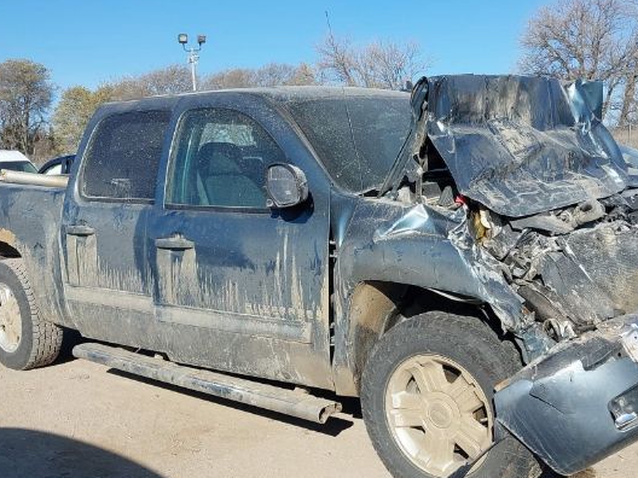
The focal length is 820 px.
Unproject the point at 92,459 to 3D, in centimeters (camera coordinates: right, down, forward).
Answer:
(-131, 128, 468)

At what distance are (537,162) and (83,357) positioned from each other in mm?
3214

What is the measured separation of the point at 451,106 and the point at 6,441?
3.34 metres

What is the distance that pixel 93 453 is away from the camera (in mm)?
4773

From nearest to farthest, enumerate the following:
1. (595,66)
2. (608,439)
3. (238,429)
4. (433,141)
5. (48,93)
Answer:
(608,439) → (433,141) → (238,429) → (595,66) → (48,93)

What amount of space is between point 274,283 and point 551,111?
1.98m

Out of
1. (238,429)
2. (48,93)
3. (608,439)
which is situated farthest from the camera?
(48,93)

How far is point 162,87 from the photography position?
4411cm

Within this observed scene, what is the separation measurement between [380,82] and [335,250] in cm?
2383

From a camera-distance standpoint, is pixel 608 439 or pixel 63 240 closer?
pixel 608 439

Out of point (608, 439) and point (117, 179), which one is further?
point (117, 179)

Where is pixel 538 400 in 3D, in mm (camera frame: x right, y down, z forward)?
(883, 649, 3254)

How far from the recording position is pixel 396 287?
4.12 meters

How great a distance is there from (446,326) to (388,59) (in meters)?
26.4

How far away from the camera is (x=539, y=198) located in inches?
162

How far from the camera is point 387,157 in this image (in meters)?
4.66

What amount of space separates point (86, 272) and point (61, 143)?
4050 centimetres

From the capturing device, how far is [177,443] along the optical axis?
484cm

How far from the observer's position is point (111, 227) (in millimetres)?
5307

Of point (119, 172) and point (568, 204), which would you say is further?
point (119, 172)

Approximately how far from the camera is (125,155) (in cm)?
547

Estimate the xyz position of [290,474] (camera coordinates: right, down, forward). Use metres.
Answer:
(-0.15, 1.27, 4.33)

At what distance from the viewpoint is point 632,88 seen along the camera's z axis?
37997 millimetres
